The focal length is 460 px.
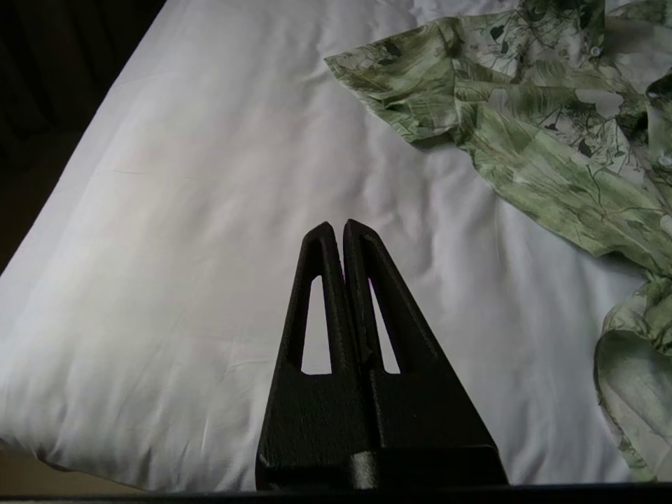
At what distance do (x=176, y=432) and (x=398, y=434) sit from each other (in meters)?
0.222

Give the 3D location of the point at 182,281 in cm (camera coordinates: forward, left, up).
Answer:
(30.5, 10.8, -2.1)

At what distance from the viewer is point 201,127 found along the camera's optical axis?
410 millimetres

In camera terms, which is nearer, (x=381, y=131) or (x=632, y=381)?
(x=632, y=381)

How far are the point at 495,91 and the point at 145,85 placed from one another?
14.46 inches

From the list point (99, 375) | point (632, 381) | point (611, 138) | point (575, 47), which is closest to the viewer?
point (99, 375)

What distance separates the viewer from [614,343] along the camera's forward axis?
33.9 centimetres

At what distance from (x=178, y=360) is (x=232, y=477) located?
76mm

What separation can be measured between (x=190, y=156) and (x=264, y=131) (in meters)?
0.080

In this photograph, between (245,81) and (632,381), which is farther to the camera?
(245,81)

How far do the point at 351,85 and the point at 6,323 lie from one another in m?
0.409

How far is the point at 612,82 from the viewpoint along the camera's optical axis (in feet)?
1.848

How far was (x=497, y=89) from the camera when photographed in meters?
0.503

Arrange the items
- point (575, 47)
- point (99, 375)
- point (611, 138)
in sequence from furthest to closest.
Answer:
point (575, 47) → point (611, 138) → point (99, 375)

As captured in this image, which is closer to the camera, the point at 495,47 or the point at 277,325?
the point at 277,325

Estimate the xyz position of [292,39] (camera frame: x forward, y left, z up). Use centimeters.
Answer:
(55.6, 5.6, 26.3)

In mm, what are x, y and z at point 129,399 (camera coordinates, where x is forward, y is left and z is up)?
(256, 124, -88)

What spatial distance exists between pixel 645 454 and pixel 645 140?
0.333 m

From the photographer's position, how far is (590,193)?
0.407 meters

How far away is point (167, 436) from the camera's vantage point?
9.93 inches

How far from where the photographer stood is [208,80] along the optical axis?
460mm

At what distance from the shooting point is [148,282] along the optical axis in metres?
0.299

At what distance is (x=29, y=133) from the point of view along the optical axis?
1168 millimetres
